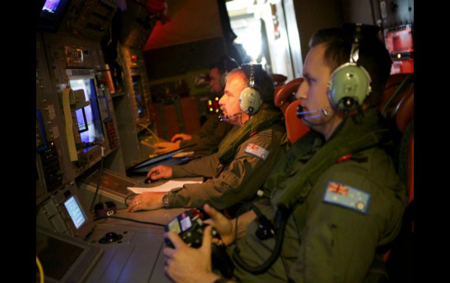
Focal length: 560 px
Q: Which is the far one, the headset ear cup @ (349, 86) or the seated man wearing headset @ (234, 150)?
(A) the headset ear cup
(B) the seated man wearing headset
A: (B)
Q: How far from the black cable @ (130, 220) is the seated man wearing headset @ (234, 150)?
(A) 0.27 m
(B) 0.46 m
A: (B)
